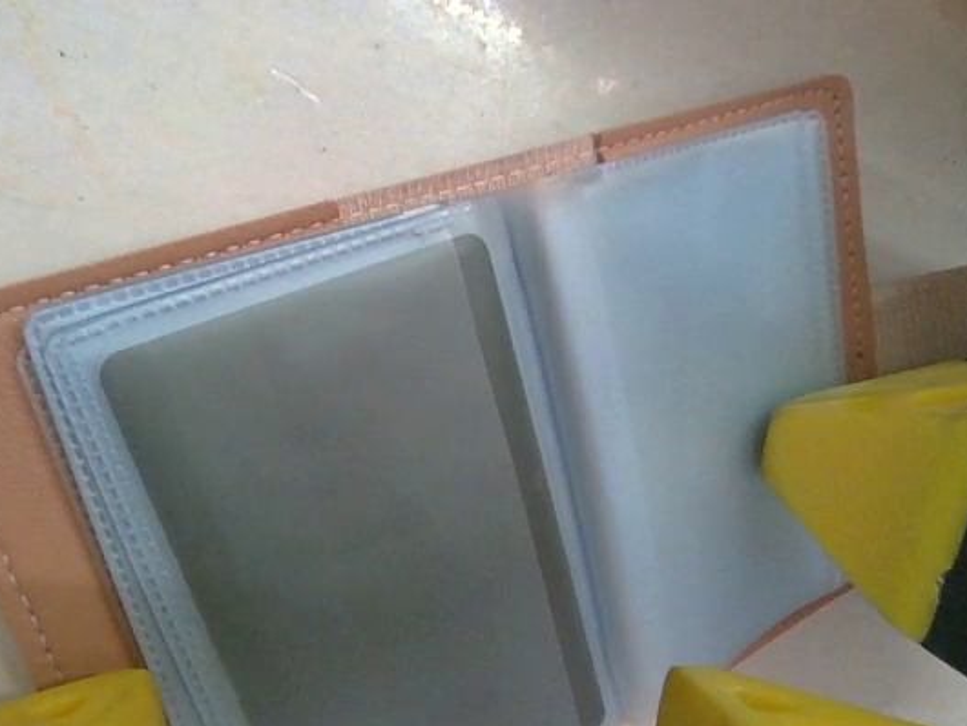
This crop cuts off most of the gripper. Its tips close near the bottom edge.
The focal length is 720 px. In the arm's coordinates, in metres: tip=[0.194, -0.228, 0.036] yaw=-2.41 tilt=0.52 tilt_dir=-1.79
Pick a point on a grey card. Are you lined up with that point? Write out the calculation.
Grey card: at (343, 568)
Where the gripper would land: (372, 664)
Gap right in the picture: about -0.004 m
Gap up in the picture: about 0.015 m
Picture right, in the arm's axes = (cos(yaw), sin(yaw)) = (cos(-2.41), sin(-2.41)) = (-0.744, -0.668)
Picture up, in the arm's axes = (-sin(yaw), cos(yaw)) = (0.668, -0.744)
Move = gap right * picture right + gap up * picture up = -0.004 * (-0.744, -0.668) + 0.015 * (0.668, -0.744) = (0.013, -0.008) m
Target = tip + move = (0.194, -0.228) + (0.013, -0.008) = (0.207, -0.236) m
Distance to move = sqrt(0.013^2 + (-0.008)^2) = 0.015 m
Lined up (within 0.02 m)? 0.015 < 0.02, so yes
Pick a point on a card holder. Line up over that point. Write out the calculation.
Card holder: at (597, 383)
Where the gripper would land: (372, 664)
Gap right in the picture: about 0.038 m
Gap up in the picture: about 0.039 m
Picture right, in the arm's axes = (cos(yaw), sin(yaw)) = (cos(-2.41), sin(-2.41)) = (-0.744, -0.668)
Picture up, in the arm's axes = (-sin(yaw), cos(yaw)) = (0.668, -0.744)
Move = gap right * picture right + gap up * picture up = 0.038 * (-0.744, -0.668) + 0.039 * (0.668, -0.744) = (-0.002, -0.054) m
Target = tip + move = (0.194, -0.228) + (-0.002, -0.054) = (0.192, -0.282) m
Distance to move = sqrt((-0.002)^2 + (-0.054)^2) = 0.054 m
Lined up to begin with (within 0.02 m)? 0.054 >= 0.02, so no
